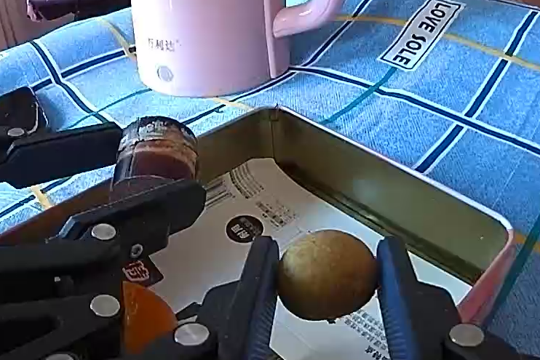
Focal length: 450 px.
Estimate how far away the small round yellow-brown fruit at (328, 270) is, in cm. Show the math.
Real size: about 2.4 cm
Edge pixels: (328, 229), (328, 321)
Size in the image = 321 - 229 = 92 px
Depth = focal length * real size / size in the image = 450 * 2.4 / 92 = 11.7 cm
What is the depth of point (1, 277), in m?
0.083
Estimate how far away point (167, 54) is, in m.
0.337
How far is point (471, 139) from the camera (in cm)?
28.4
